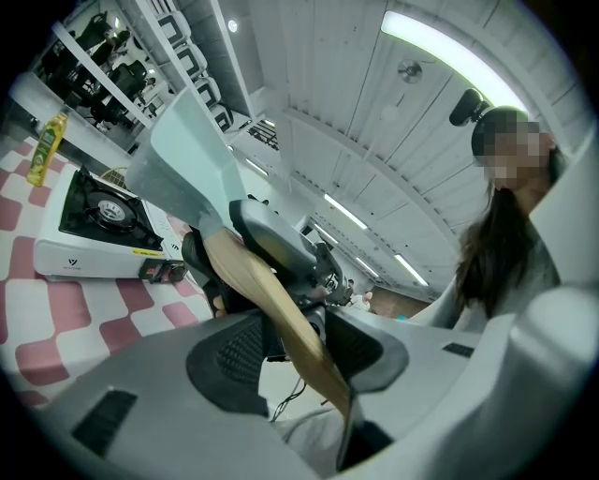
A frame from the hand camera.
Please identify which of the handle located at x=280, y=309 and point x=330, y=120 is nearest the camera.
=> handle located at x=280, y=309
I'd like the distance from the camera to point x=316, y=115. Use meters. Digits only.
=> 1.80
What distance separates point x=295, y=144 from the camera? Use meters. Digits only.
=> 2.83
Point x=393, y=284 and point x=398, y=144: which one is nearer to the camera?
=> point x=398, y=144
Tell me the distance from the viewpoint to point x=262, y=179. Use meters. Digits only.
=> 4.70
